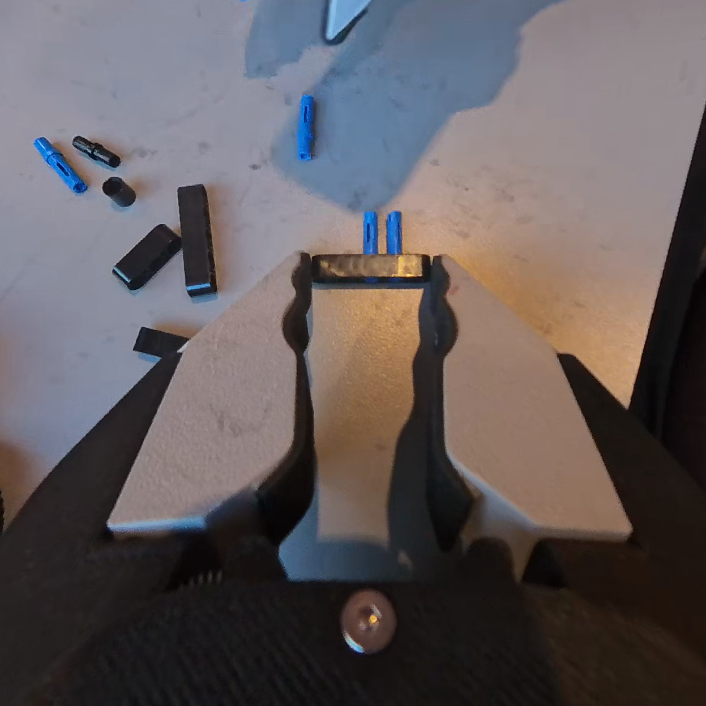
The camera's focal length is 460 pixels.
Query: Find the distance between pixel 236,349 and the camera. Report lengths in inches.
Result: Roughly 3.8 in.
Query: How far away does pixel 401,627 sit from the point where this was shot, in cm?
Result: Roughly 5.3 cm.
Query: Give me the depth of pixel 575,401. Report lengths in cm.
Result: Roughly 8.2 cm.
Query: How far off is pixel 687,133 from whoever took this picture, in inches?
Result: Roughly 6.0 in.
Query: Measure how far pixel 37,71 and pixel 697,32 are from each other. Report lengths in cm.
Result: Roughly 25.4 cm.
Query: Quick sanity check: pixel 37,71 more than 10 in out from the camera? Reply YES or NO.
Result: NO.
